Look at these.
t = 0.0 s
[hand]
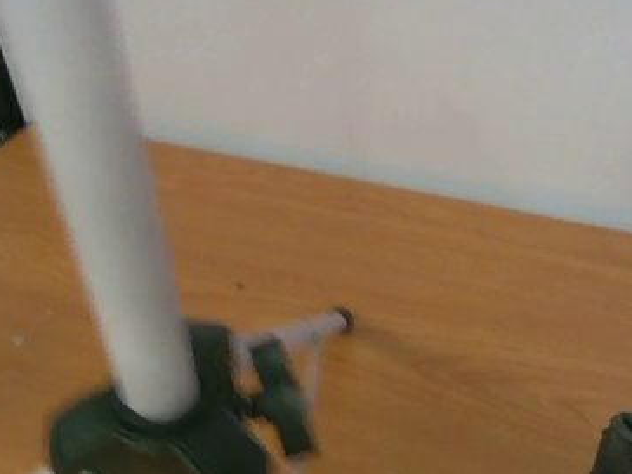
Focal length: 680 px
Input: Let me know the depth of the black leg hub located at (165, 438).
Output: The depth is 169 millimeters.
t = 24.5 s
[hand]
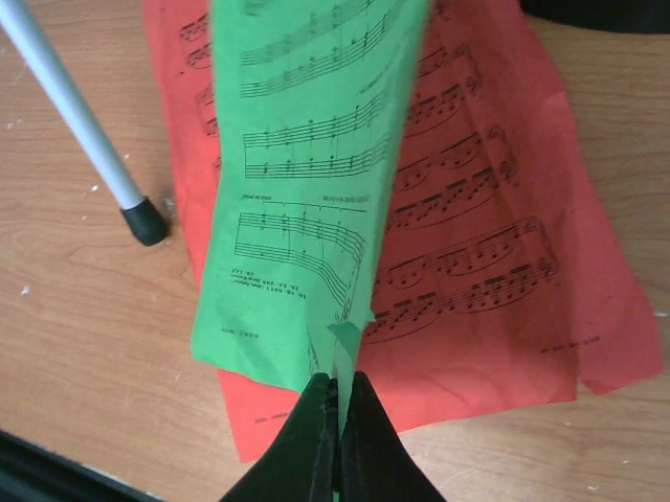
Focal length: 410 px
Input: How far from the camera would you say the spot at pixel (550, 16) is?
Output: The spot at pixel (550, 16) sits about 187 millimeters away.
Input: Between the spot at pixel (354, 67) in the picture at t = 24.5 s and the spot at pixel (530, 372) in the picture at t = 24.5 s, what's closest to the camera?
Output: It looks like the spot at pixel (530, 372) in the picture at t = 24.5 s is nearer.
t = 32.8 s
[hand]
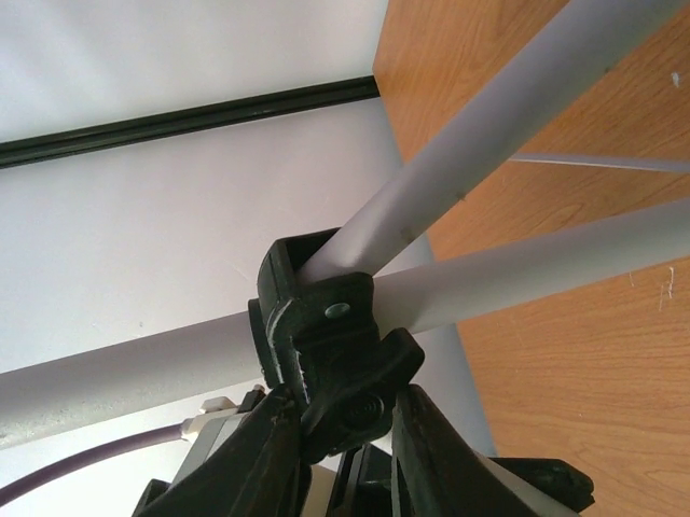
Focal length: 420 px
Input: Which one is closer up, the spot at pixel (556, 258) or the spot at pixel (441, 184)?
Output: It looks like the spot at pixel (441, 184) is nearer.
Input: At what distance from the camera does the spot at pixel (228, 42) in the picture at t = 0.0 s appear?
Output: Estimated at 628 millimeters.
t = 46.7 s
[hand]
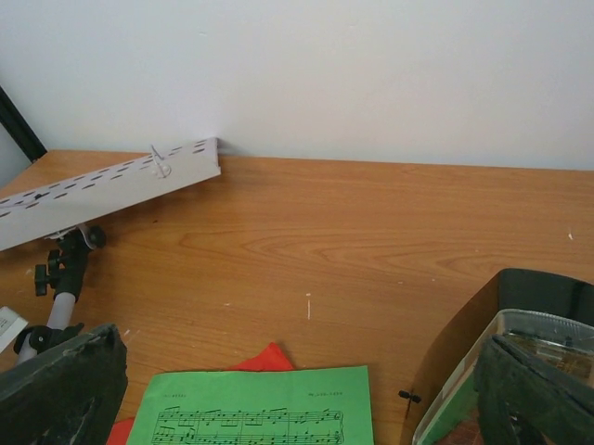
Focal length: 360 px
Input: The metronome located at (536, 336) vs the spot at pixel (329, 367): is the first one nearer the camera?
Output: Yes
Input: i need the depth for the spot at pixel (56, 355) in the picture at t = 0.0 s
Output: Depth: 499 millimeters.
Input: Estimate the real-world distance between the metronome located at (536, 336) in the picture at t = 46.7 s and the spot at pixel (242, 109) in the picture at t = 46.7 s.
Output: Looks like 523 millimeters.
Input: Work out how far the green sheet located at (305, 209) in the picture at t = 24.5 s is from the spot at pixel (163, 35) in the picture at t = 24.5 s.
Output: About 161 millimeters.
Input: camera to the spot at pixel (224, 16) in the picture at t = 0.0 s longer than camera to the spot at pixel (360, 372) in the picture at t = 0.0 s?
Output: Yes
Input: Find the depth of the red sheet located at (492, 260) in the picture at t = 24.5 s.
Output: 185 millimeters, roughly.
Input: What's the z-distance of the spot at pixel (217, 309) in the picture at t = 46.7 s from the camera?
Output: Looks like 406 millimeters.
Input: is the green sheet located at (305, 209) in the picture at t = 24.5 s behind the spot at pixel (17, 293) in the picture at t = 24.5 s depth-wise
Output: No
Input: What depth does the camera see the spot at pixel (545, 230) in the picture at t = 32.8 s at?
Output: Maybe 364 millimeters.
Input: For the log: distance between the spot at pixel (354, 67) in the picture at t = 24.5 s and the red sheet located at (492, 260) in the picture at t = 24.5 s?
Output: Around 116 millimeters, point to point.
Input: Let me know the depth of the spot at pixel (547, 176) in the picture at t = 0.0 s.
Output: 592 millimeters, roughly.
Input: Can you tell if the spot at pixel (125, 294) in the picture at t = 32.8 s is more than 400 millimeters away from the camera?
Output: Yes
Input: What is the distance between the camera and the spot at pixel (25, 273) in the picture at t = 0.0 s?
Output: About 570 millimeters from the camera.
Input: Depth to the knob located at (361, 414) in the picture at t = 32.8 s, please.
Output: Roughly 88 millimeters.
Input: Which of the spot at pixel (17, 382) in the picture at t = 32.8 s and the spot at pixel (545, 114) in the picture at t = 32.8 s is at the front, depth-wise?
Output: That would be the spot at pixel (545, 114) in the picture at t = 32.8 s.
